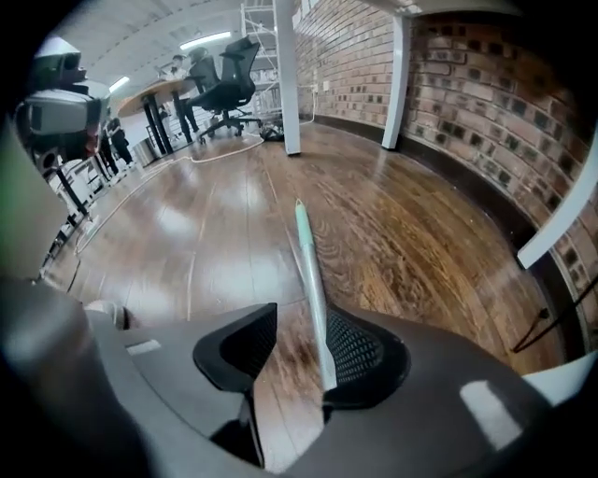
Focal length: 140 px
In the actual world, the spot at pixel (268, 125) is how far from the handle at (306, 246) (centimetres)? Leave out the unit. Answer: 82.7
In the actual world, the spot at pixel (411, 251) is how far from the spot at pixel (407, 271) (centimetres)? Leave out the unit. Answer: 4.3
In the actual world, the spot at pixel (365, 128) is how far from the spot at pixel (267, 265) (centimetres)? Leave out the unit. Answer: 101.6
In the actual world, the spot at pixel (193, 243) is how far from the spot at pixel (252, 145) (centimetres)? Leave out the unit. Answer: 70.4
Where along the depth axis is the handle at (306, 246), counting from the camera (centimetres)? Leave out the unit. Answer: 20.6
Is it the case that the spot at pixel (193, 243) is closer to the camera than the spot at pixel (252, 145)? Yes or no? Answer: Yes
